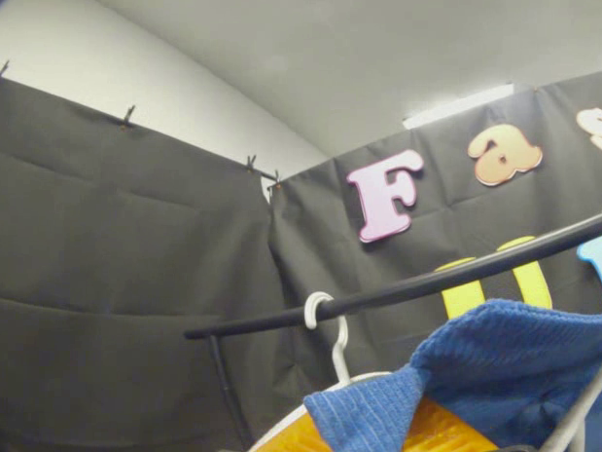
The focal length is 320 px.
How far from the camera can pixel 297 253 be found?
1.147 meters

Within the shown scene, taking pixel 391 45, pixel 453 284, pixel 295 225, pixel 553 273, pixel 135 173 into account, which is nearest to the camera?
pixel 453 284

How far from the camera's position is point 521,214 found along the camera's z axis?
746 mm

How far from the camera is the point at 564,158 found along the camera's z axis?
67.0 cm

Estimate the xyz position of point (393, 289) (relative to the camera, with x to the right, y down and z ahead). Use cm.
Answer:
(7.1, 5.7, 23.0)

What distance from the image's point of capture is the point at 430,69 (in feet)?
6.102

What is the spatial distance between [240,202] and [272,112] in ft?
4.973

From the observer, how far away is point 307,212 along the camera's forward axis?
122.0cm

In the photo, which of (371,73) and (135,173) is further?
(371,73)

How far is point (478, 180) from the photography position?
0.875 metres

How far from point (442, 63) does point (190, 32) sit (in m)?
1.801

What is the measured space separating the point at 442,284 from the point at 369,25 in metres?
2.036

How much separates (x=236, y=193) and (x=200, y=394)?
0.851m

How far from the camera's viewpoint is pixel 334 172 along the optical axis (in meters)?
1.232

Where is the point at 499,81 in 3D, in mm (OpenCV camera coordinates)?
(1487, -1314, 1825)

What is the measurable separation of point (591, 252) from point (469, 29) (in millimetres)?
1838

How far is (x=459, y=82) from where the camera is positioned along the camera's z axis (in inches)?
75.97

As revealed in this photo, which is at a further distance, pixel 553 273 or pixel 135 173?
pixel 135 173

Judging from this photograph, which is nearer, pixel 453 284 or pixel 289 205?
pixel 453 284

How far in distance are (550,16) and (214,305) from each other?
2639 millimetres

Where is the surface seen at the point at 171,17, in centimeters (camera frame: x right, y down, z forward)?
(-95.7, -150.5, 146.8)

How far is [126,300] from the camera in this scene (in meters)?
0.706

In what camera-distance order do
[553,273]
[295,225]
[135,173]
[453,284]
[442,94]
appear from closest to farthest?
[453,284]
[553,273]
[135,173]
[295,225]
[442,94]
